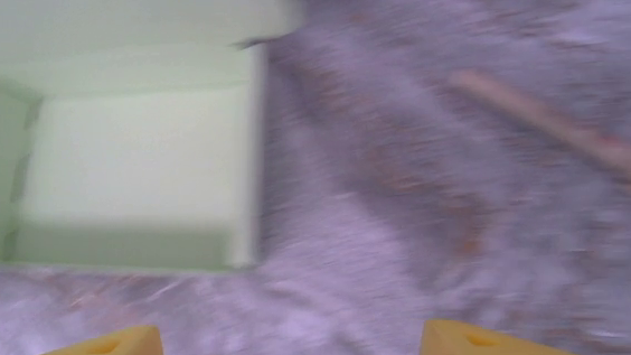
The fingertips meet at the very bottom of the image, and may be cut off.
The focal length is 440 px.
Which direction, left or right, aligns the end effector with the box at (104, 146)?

left

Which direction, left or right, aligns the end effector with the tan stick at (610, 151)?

right

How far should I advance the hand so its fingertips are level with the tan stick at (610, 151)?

11.1 cm

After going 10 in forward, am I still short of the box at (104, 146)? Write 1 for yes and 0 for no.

0

